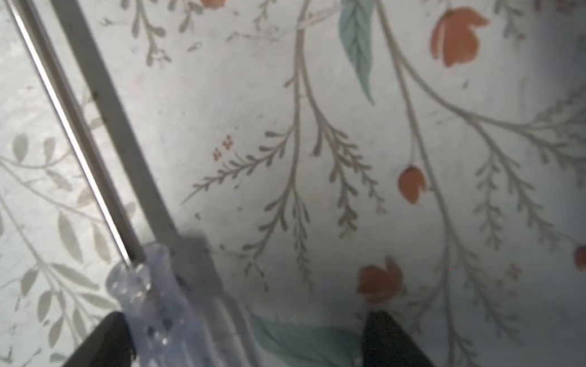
Q1. What's the 3D distance point <285, 40> to point <509, 256> in centimeters?
A1. 7.1cm

Q2. How far from point <445, 64> is point <81, 72> in centimeters?
A2. 8.0cm

Q3. Depth to point <57, 101>, please. Answer in centimeters.
A3. 8.0cm

Q4. Find the real distance, not the image one, between point <57, 101> and point <459, 38>. Answer in centimeters.
A4. 9.0cm

Q5. What's the distance from my viewpoint to point <509, 256> in centimeters?
A5. 9.9cm

Q6. From the camera, how far is point <285, 40> in centimeters?
A6. 7.9cm

